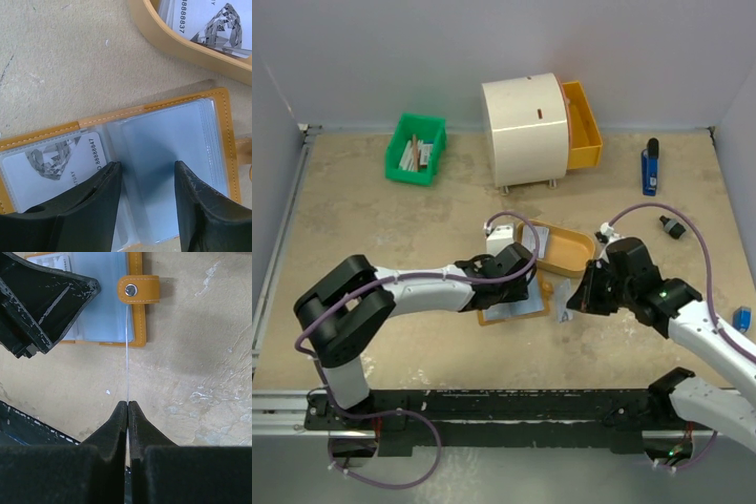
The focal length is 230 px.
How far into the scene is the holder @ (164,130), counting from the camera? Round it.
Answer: 15 centimeters
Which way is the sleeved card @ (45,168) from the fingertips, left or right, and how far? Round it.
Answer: 6 centimeters to the left
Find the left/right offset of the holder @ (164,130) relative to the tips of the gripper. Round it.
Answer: 1 centimeter to the right
